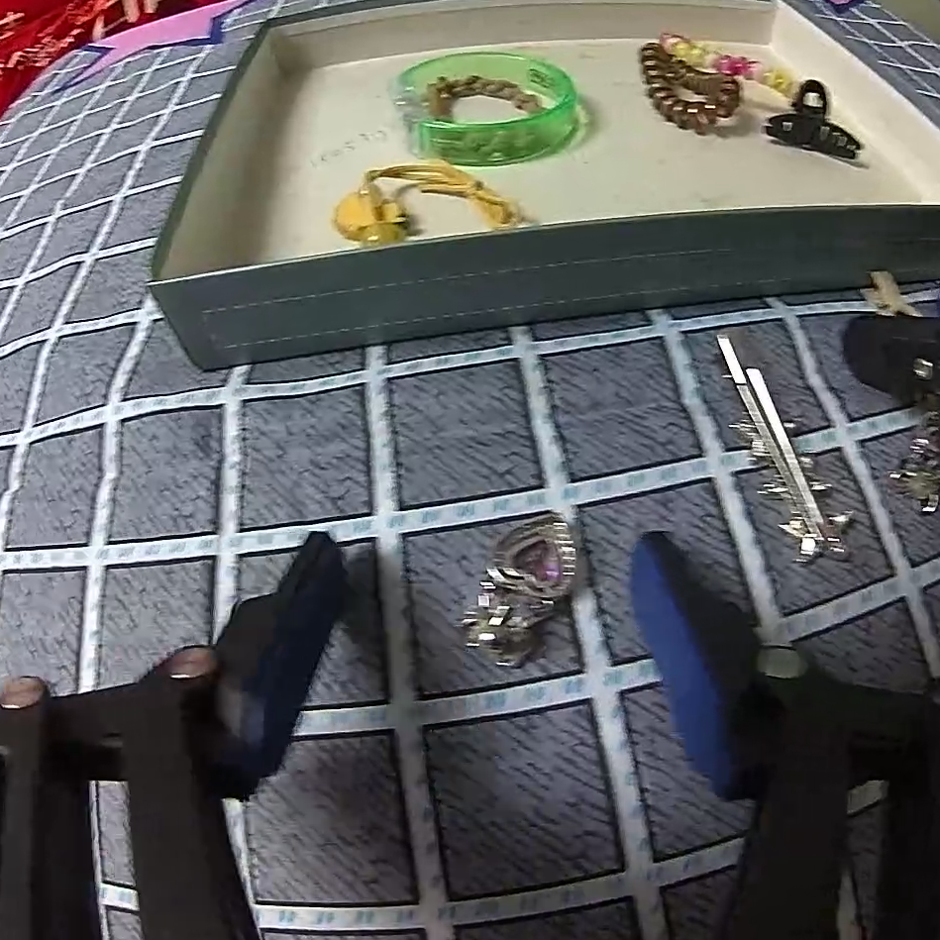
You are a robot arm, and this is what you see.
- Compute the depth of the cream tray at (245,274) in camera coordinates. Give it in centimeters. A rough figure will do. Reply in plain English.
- The cream tray at (245,274) is at a depth of 14 centimeters.
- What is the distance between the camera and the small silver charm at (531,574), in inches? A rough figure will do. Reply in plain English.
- In camera coordinates, the small silver charm at (531,574) has a depth of 5 inches.
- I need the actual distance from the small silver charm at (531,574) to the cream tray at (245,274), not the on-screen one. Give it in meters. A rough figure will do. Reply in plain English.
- From the small silver charm at (531,574) to the cream tray at (245,274) it is 0.10 meters.
